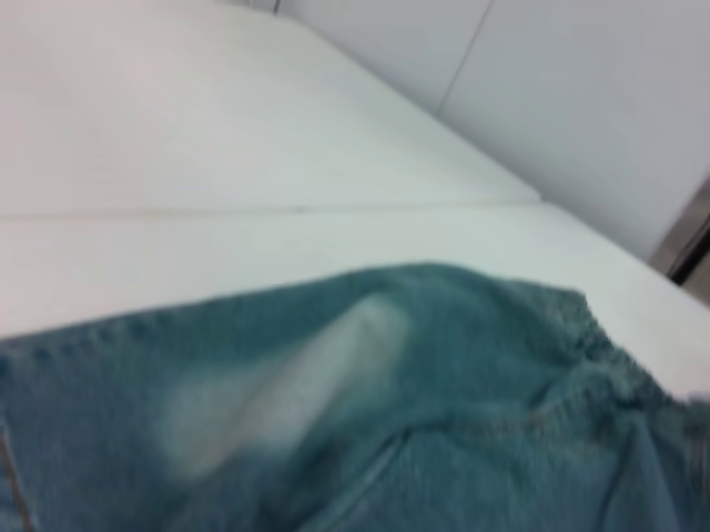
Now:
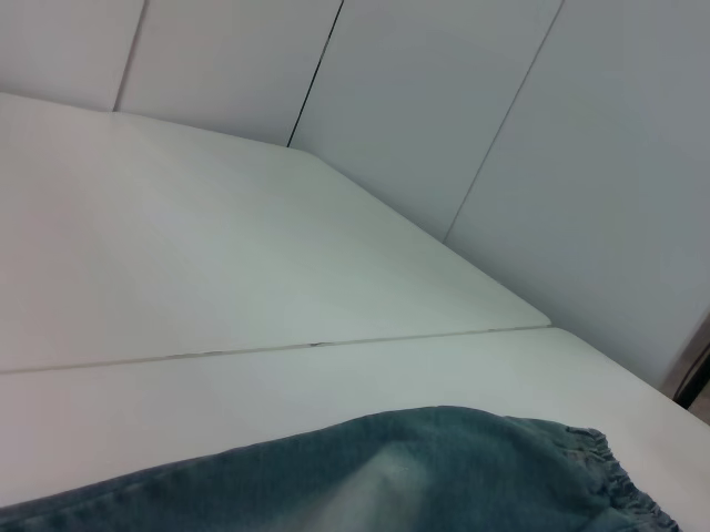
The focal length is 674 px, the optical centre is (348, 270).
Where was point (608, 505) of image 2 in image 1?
[583, 358]
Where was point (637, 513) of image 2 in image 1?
[611, 365]
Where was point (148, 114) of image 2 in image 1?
out of view
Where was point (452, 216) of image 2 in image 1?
[445, 89]
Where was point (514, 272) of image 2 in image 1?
[507, 146]
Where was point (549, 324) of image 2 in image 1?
[540, 198]
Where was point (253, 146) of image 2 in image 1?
[238, 12]
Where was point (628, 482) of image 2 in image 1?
[604, 338]
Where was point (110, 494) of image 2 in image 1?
[94, 332]
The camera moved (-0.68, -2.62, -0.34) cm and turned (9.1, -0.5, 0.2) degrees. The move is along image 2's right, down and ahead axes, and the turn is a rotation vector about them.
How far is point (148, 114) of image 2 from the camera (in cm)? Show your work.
Match in image 1: out of view, so can't triangulate
Estimated depth ≈ 104.5 cm
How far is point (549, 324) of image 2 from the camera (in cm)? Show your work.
Match in image 1: (540, 198)
Lens distortion: small
With the camera's turn undone = (540, 198) rotated by (-9.1, 0.5, -0.2) degrees = (545, 305)
Shift in y = 305 − 324 = -19 px
Pixels from centre = 305 − 270 = 35 px
Depth = (focal length × move down − pixels from centre × move ahead) ÷ shift = (674 × (-2.62) − 35 × (-0.34)) ÷ (-19) = (-1765.88 − (-11.9)) ÷ (-19) = -1753.98 ÷ (-19) = 92.3 cm
